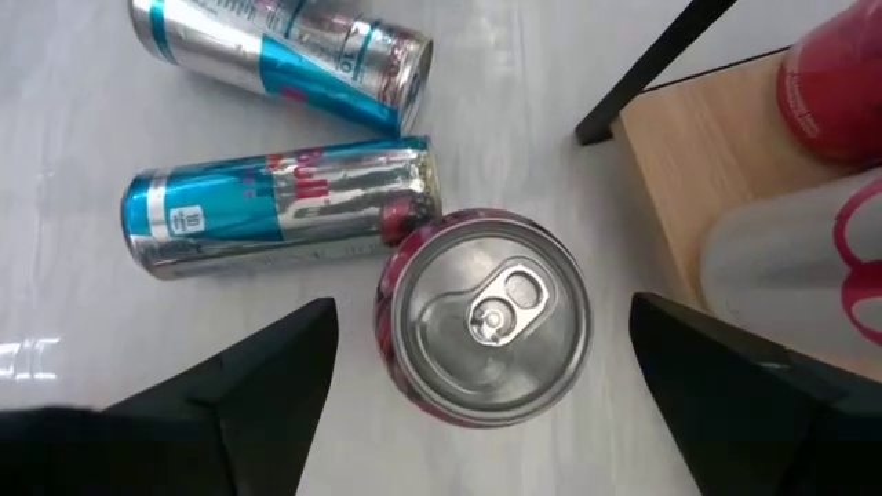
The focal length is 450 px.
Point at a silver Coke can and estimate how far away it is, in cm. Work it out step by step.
Position in the image: (483, 309)
Edges: (483, 210), (483, 427)
Size in pixels = 427 - 210 = 217 px
True size ≈ 5.7 cm
Depth = focal length × true size / size in pixels = 450 × 5.7 / 217 = 11.8 cm
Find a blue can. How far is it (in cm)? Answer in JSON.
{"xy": [305, 53], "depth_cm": 19.7}
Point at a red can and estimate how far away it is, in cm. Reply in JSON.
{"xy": [831, 68], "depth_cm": 17.9}
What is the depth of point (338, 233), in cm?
19.1
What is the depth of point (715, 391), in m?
0.079
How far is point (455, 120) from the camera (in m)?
0.251
